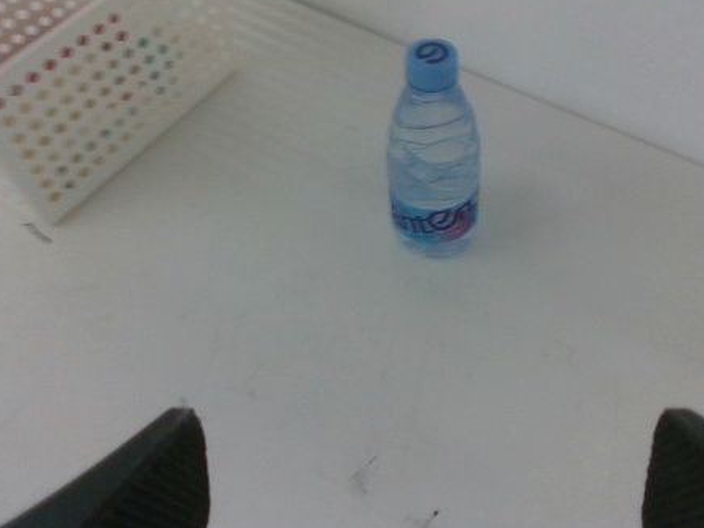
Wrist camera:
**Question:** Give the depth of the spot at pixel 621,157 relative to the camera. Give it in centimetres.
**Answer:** 59.7 cm

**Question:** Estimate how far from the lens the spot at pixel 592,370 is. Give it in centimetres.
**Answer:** 48.0 cm

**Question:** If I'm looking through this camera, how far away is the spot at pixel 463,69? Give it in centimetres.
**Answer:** 67.4 cm

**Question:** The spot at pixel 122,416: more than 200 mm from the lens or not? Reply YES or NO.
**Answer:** YES

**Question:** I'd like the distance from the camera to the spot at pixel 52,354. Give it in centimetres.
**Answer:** 51.4 cm

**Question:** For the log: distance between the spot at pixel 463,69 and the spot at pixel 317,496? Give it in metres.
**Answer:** 0.417 m

